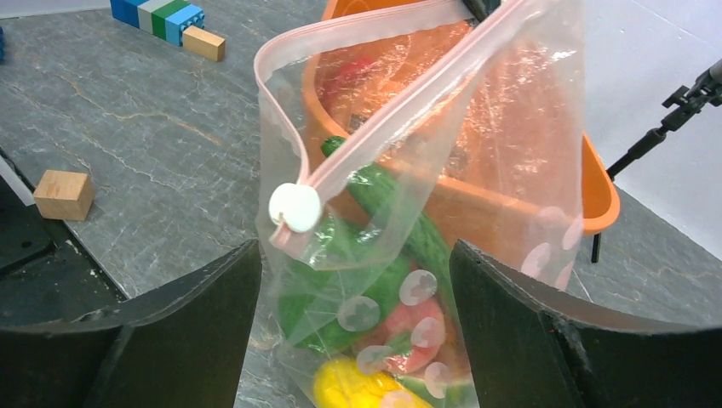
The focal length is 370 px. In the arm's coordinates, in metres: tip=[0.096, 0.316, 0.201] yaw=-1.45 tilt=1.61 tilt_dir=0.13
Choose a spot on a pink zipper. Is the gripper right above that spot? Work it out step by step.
Pink zipper: at (400, 111)
Where the gripper would land: (280, 381)
Error right in the picture: about 0.000 m
Error up in the picture: about 0.025 m
Picture right, in the arm's axes = (cos(yaw), sin(yaw)) = (cos(-1.45), sin(-1.45)) = (0.121, -0.993)
Picture up, in the arm's axes = (-sin(yaw), cos(yaw)) = (0.993, 0.121)
Move = error right * picture right + error up * picture up = 0.000 * (0.121, -0.993) + 0.025 * (0.993, 0.121) = (0.025, 0.003) m
New position = tip + move = (0.096, 0.316) + (0.025, 0.003) = (0.121, 0.319) m
Distance to move = sqrt(0.025^2 + 0.003^2) = 0.025 m
Lined up (within 0.02 m)? 0.025 >= 0.02, so no
